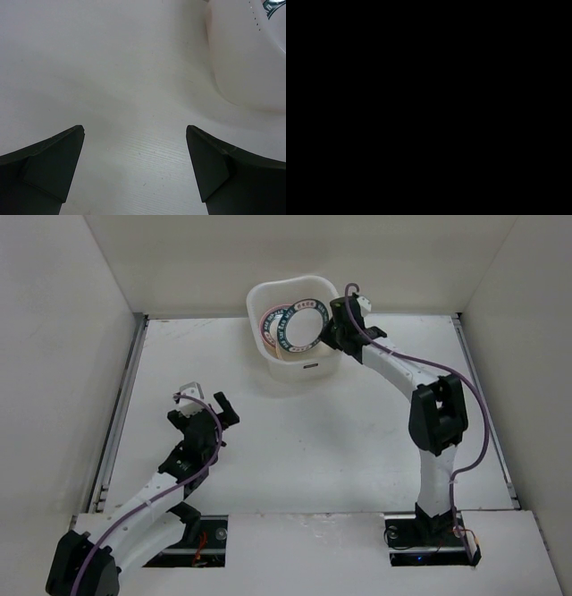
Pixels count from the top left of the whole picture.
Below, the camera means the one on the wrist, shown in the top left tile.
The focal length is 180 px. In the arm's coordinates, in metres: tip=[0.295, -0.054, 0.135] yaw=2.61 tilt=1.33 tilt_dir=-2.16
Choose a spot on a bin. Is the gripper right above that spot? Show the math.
Bin: at (250, 58)
Going straight down, the gripper lands at: (119, 155)
Error right in the image: about 0.190 m
Error up in the image: about 0.143 m
Image right, in the arm's axes = (cos(yaw), sin(yaw)) = (cos(2.61), sin(2.61)) = (-0.862, 0.507)
Image up, in the arm's axes = (-sin(yaw), cos(yaw)) = (-0.507, -0.862)
Move = error right * image right + error up * image up = 0.190 * (-0.862, 0.507) + 0.143 * (-0.507, -0.862) = (-0.236, -0.027) m
New position = tip + move = (0.295, -0.054) + (-0.236, -0.027) = (0.059, -0.081) m
Length of the move = sqrt((-0.236)^2 + (-0.027)^2) = 0.238 m
Lined up (within 0.02 m)? 0.238 >= 0.02, so no
